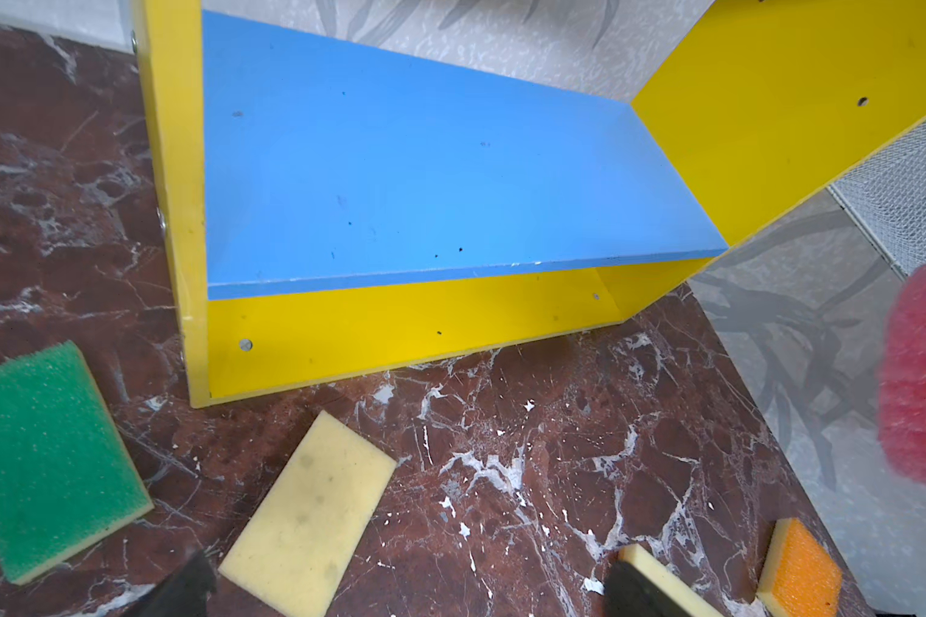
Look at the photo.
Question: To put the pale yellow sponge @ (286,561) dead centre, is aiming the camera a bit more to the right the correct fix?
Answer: no

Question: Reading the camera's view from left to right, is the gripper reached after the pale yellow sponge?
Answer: yes

